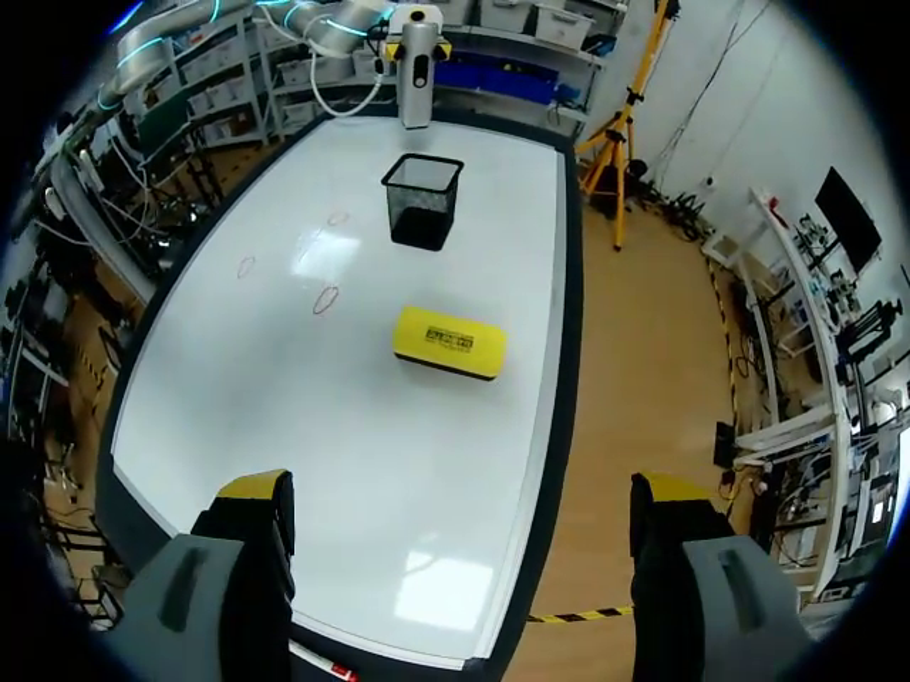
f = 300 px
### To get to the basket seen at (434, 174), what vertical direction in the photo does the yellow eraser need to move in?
up

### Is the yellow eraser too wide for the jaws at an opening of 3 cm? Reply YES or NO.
YES.

